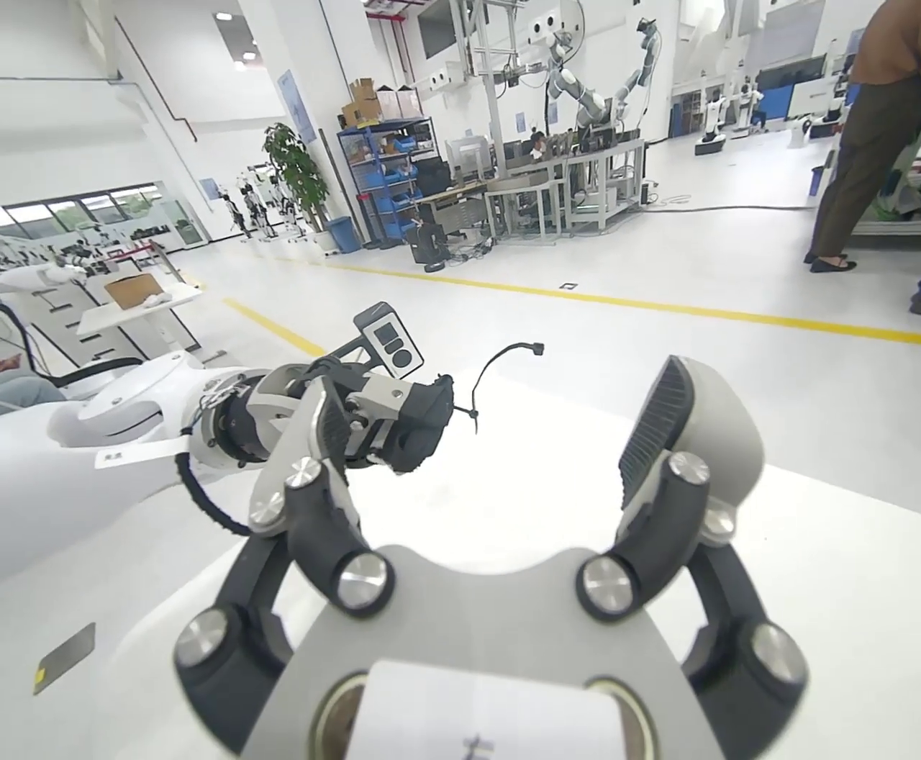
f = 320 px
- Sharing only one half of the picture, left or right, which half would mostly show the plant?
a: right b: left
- b: left
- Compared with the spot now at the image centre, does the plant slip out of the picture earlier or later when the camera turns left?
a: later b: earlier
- a: later
